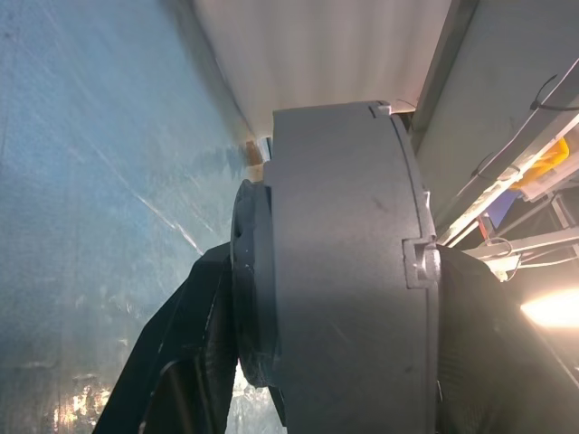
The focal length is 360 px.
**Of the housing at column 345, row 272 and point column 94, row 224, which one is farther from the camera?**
point column 94, row 224

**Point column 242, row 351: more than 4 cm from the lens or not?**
yes

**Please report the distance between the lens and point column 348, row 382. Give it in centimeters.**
6.7 cm

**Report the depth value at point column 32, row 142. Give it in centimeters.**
14.4 cm

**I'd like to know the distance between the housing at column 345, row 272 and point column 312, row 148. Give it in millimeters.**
29 mm

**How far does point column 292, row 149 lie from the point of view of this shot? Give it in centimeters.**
8.0 cm

